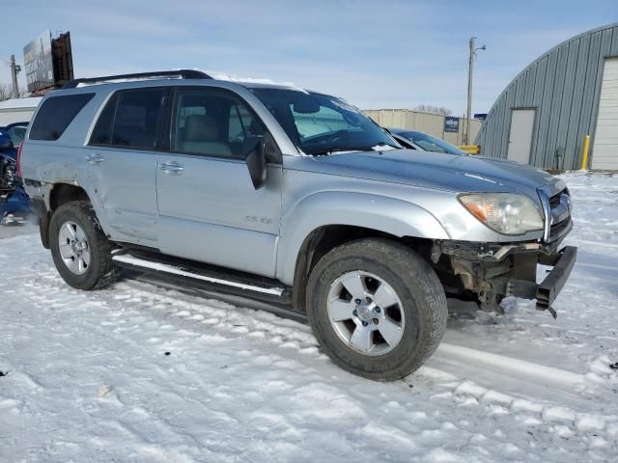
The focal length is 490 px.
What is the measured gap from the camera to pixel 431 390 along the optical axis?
9.61 feet

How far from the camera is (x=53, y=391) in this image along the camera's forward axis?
2.82 metres

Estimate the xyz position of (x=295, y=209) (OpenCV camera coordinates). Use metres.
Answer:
(-0.09, -0.14, 3.19)

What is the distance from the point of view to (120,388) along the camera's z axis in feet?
9.41

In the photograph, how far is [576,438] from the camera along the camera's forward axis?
97.3 inches

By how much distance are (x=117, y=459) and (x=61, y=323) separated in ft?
6.44

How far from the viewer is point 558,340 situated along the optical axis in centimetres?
363

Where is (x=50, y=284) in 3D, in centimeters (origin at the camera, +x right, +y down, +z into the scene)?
(-260, 53, 490)

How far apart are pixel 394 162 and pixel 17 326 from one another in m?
3.12

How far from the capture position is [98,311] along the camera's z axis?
413cm

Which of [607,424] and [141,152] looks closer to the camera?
[607,424]

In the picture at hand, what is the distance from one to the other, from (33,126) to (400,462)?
4.74m

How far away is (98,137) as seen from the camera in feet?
14.4

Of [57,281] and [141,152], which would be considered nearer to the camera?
[141,152]

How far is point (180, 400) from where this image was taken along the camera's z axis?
9.02 feet

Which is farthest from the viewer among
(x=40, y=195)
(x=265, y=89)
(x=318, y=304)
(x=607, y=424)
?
(x=40, y=195)

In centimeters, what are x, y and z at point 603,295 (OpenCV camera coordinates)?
(277, 60, 458)

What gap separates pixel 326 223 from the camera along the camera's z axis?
3.04 meters

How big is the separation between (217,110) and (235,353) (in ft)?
5.87

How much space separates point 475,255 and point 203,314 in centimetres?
231

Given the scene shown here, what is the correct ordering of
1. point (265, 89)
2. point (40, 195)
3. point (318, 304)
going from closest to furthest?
point (318, 304)
point (265, 89)
point (40, 195)

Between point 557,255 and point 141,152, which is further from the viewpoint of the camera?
point 141,152

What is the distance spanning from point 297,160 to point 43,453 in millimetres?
2120
